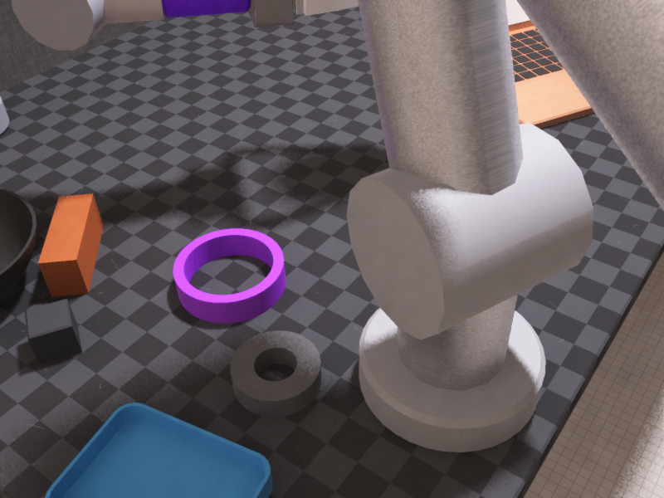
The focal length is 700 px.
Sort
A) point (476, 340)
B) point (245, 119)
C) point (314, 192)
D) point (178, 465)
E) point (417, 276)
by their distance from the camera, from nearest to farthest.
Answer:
1. point (417, 276)
2. point (476, 340)
3. point (178, 465)
4. point (314, 192)
5. point (245, 119)

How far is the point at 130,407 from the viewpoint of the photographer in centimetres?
49.5

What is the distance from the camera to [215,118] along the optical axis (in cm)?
82.7

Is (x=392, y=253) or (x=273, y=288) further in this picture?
(x=273, y=288)

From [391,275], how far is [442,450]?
13.8 centimetres

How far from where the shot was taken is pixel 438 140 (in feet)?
1.226

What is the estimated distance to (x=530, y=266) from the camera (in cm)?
39.9

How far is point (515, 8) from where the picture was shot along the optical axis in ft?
3.090

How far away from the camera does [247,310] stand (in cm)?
57.2

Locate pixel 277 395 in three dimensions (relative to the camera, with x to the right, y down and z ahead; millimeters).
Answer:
(-38, 103, 496)

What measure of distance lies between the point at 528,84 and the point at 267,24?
38.3cm

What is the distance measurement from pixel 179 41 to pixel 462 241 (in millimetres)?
737

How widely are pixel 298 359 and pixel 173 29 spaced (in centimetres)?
67.4

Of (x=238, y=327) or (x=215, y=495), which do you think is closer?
(x=215, y=495)

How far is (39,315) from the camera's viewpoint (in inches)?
21.44

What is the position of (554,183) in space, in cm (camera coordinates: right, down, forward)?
(12.5, -3.7, 39.7)

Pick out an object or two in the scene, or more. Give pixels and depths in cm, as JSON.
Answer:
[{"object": "block", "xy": [52, 331], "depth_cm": 53.3}]

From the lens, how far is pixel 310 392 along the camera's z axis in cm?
50.7
